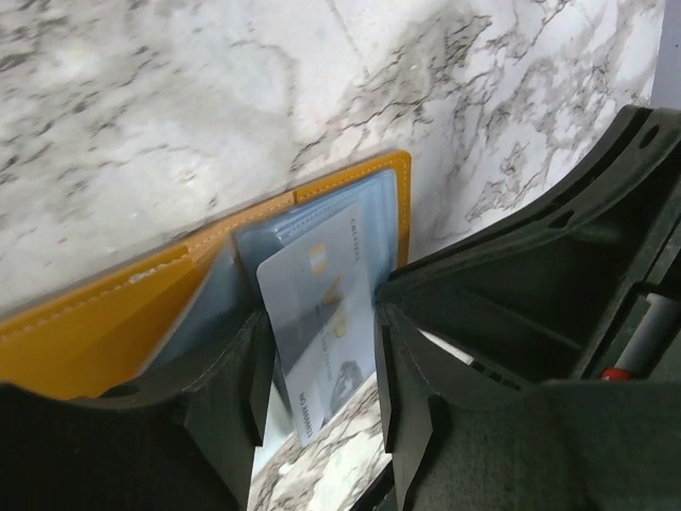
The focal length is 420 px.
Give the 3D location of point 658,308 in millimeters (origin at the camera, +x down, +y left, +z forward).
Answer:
(15, -98, 129)

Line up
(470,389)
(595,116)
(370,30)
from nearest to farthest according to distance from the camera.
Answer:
(470,389) < (370,30) < (595,116)

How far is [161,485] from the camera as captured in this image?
0.07 meters

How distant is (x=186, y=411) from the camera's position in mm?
71

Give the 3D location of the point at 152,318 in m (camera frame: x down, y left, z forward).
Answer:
(0.018, 0.058, 0.125)

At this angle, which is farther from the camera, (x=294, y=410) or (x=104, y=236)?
(x=294, y=410)

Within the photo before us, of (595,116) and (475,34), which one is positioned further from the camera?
(595,116)

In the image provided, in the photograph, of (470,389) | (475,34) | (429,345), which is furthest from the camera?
(475,34)

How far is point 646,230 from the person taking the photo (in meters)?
0.12

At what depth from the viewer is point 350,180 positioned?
16.6 cm

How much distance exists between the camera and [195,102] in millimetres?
120

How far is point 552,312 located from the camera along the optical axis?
0.495 ft

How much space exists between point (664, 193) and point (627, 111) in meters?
0.05

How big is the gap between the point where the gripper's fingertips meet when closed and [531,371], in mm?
83

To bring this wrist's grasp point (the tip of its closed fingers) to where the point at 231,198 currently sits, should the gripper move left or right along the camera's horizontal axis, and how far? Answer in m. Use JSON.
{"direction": "left", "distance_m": 0.030}

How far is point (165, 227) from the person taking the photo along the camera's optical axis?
0.405 ft

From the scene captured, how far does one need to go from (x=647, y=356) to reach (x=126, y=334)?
6.47 inches

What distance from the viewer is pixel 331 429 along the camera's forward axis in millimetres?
207

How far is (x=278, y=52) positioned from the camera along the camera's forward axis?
13.3 cm

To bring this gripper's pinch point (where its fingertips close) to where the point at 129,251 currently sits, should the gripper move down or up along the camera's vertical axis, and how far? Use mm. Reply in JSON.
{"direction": "up", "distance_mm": 21}

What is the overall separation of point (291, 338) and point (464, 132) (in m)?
0.14

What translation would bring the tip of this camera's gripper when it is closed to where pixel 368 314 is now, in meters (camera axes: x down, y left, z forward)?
(0.005, -0.018, 0.038)

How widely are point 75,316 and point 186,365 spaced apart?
0.142 feet

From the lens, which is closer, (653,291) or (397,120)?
(653,291)

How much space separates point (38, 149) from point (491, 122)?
0.21m

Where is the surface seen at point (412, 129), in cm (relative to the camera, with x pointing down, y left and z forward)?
(-5.9, -3.1, 18.7)

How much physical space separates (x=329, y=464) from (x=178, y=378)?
15.8cm
